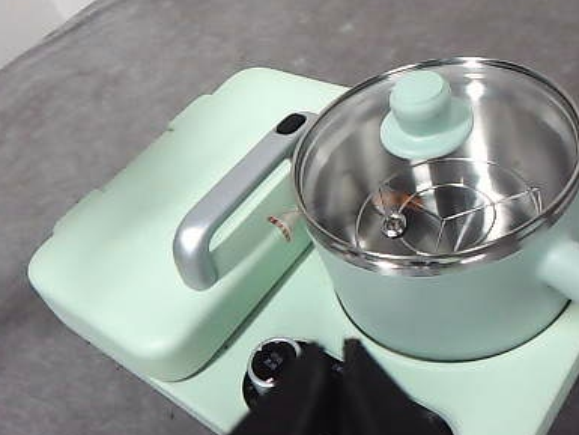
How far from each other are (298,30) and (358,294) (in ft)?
1.577

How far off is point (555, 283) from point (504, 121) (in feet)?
0.330

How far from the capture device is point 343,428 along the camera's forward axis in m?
0.116

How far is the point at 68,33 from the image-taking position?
93.3cm

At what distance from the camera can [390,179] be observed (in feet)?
1.256

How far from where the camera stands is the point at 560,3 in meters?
0.658

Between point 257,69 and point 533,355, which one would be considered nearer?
point 533,355

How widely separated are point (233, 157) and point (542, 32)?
341 mm

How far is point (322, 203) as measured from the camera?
0.378 metres

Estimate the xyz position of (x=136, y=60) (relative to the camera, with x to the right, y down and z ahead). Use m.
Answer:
(-0.185, -0.189, 0.829)

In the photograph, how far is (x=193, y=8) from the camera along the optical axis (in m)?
0.882

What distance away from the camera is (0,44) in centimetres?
156.0

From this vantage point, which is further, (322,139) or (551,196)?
(322,139)

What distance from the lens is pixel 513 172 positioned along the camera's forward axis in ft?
1.222

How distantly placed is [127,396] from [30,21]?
1324mm

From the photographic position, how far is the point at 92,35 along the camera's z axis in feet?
2.991

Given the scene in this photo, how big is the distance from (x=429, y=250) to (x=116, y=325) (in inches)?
7.81

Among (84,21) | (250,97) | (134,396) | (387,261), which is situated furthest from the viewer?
(84,21)

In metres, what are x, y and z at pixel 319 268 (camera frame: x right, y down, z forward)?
(0.020, 0.034, 0.448)

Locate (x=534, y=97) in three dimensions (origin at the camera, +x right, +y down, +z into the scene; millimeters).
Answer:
(134, -66, 363)

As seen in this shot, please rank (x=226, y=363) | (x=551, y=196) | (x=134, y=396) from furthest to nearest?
(x=134, y=396)
(x=226, y=363)
(x=551, y=196)

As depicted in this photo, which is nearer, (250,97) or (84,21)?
(250,97)

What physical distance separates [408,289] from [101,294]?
21.3 centimetres
